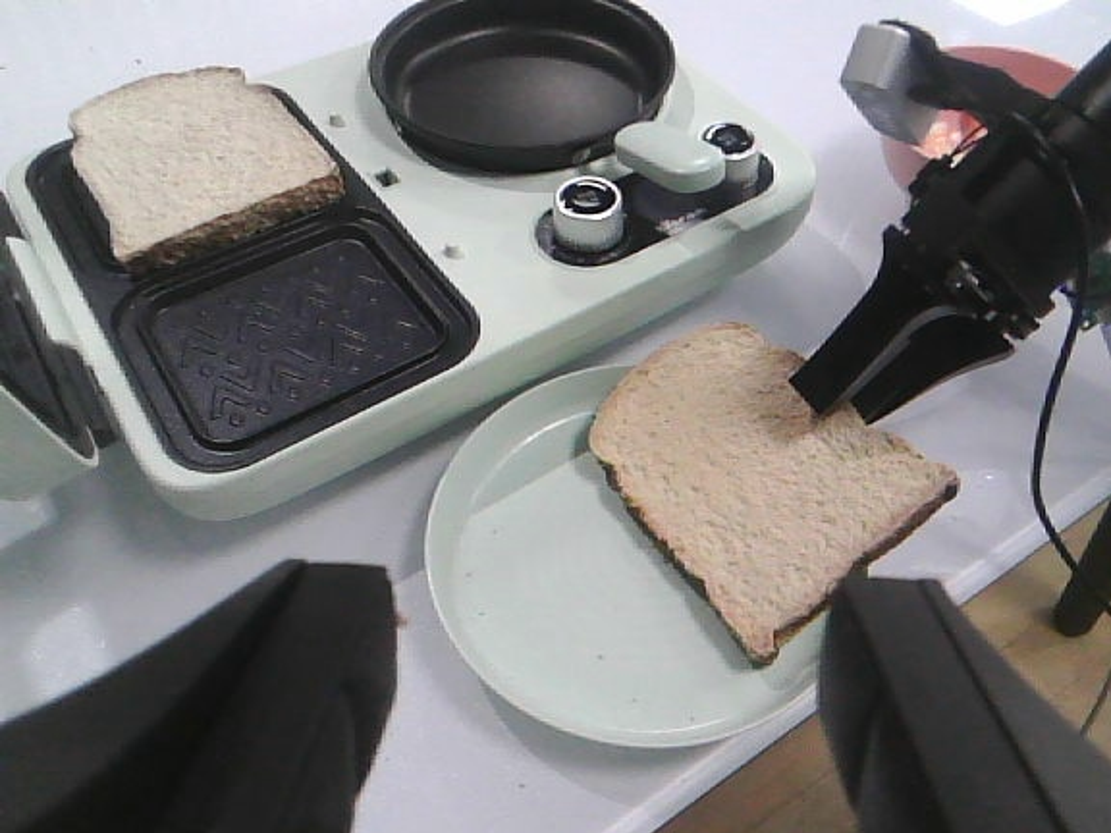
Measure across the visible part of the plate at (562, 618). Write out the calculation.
True size ≈ 17.0 cm
Edges: (480, 424), (715, 742)
Size in the image = √((715 - 480)² + (742 - 424)²) = 395 px
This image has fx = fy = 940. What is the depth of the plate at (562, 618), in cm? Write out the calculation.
Distance = focal length × true size / size in the image = 940 × 17.0 / 395 = 40.5 cm
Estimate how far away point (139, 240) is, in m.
0.43
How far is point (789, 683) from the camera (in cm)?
37.0
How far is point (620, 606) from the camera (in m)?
0.39
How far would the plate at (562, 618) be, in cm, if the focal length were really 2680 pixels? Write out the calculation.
Distance = focal length × true size / size in the image = 2680 × 17.0 / 395 = 115.3 cm
